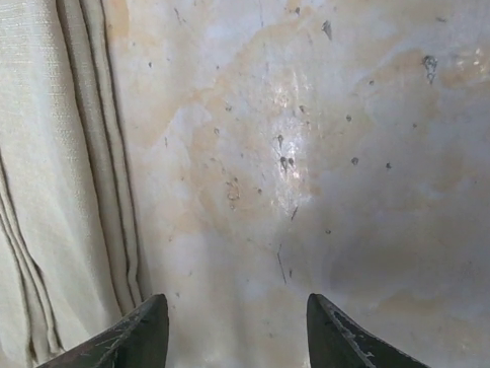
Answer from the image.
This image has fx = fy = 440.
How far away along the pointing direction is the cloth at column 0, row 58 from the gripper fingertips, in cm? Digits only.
12.2

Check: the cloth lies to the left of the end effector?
yes

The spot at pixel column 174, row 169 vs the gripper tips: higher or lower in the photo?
higher

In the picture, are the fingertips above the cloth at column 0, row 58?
no

